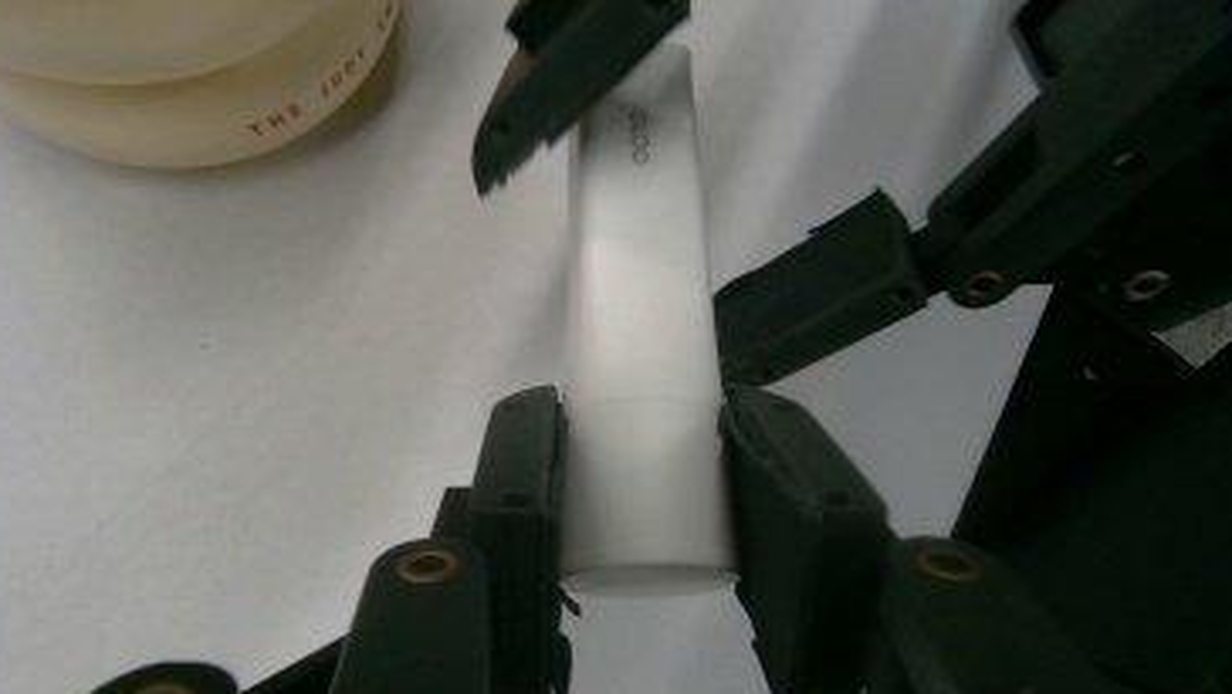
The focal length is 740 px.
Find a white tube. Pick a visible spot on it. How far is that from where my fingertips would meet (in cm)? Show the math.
Where the fingertips would meet: at (628, 455), depth ≈ 11.4 cm
White tube: at (648, 546), depth ≈ 7.7 cm
Ahead = object depth − fingertip depth = 7.7 − 11.4 = -3.7 cm
Right of the fingertips ≈ -0.1 cm
Down from the fingertips ≈ 0.7 cm
Distance = √(ahead² + right² + down²) = √((-3.7)² + (-0.1)² + 0.7²) = 3.8 cm
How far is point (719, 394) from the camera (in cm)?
8.8
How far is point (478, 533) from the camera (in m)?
0.07
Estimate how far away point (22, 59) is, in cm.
12.3
